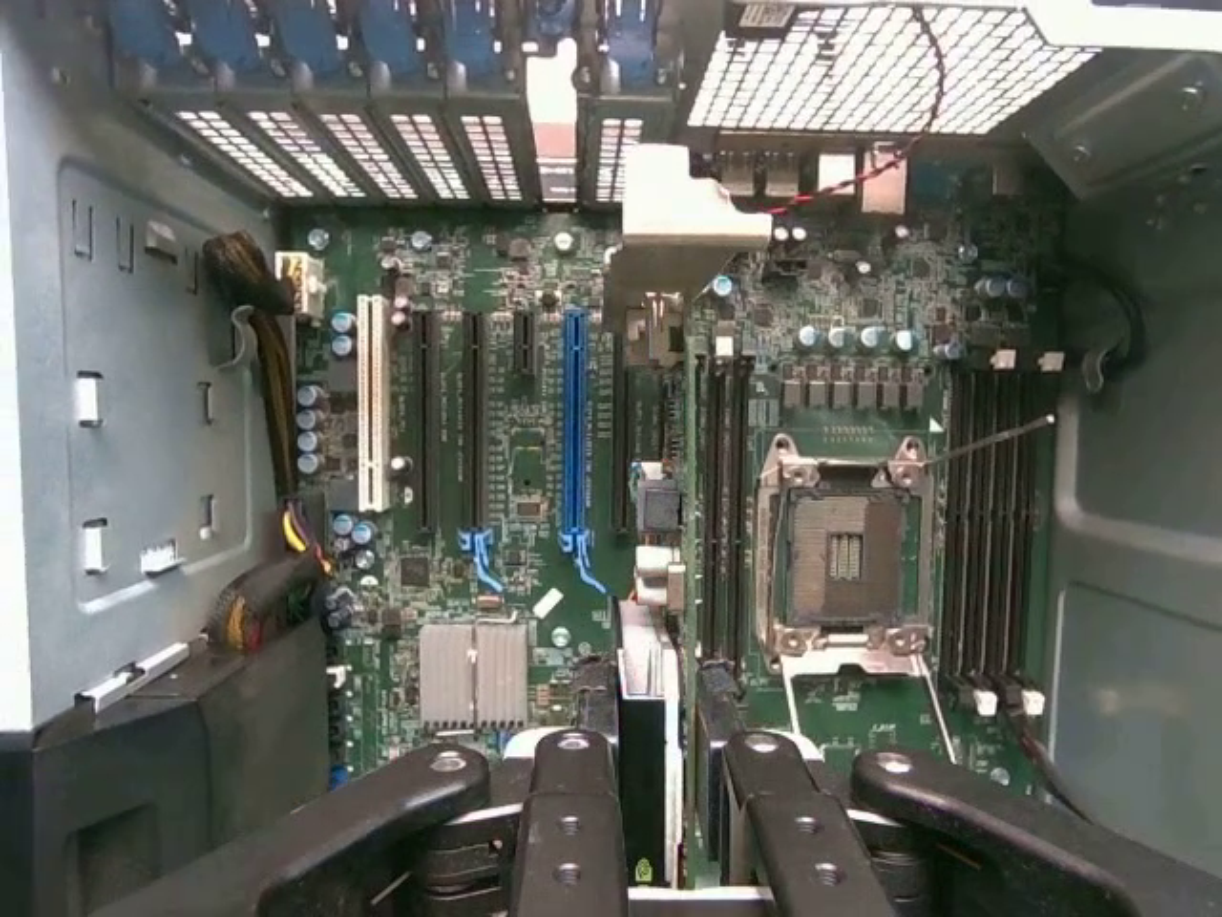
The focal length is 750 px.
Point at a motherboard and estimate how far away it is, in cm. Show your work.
Location: (524, 472)
Edge pixels: (302, 481), (1047, 481)
Size in the image = 1047 - 302 = 745 px
Real size ≈ 31.8 cm
Distance from the camera = focal length × real size / size in the image = 750 × 31.8 / 745 = 32.0 cm
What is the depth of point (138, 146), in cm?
21.3
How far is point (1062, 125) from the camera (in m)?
0.250
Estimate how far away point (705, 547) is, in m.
0.317
